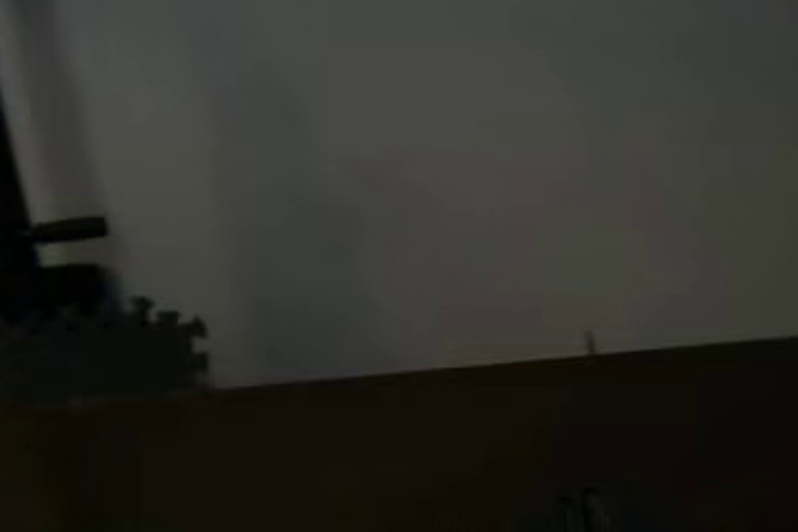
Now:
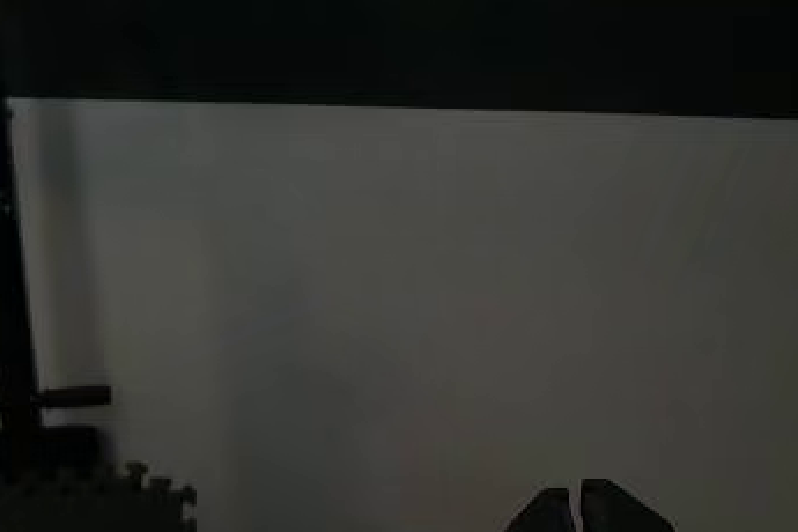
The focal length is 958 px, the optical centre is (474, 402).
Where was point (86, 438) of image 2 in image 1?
[88, 276]
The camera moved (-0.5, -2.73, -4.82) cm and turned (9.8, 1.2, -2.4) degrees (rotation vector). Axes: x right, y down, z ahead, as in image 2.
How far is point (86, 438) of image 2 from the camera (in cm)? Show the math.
Same point in image 1: (88, 276)
Lens distortion: small
With the camera's turn undone = (88, 276) rotated by (-9.8, -1.2, 2.4) degrees = (70, 424)
Shift in x = 70 - 86 = -16 px
Pixels from centre = 70 - 474 = -404 px
Depth = (focal length * move right - pixels from centre * move ahead) / shift = (958 * (-0.5) - (-404) * (-4.82)) / (-16) = (-479 - 1947.28) / (-16) = -2426.28 / (-16) = 151.6 cm
